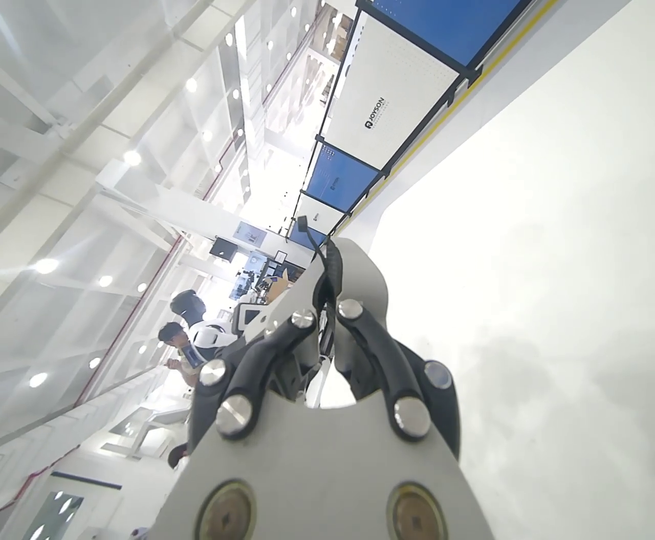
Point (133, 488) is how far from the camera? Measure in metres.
About 3.54 m
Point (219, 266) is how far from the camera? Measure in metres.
About 4.79 m
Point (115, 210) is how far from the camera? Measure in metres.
About 3.23 m
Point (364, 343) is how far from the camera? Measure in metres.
About 0.08 m
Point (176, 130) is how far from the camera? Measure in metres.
About 3.57 m
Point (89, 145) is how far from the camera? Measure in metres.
About 2.61 m
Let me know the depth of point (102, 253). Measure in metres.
About 3.39 m
